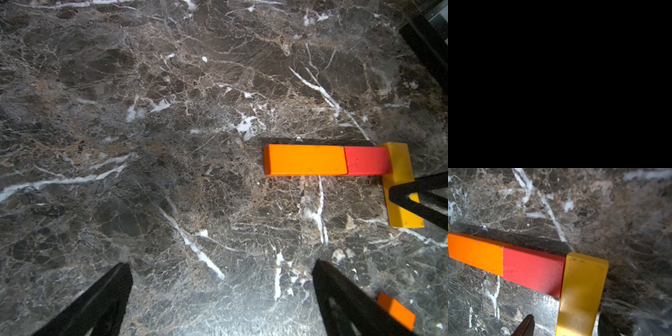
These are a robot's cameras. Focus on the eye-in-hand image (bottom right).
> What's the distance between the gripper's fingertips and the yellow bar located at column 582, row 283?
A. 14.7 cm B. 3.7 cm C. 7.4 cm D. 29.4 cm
B
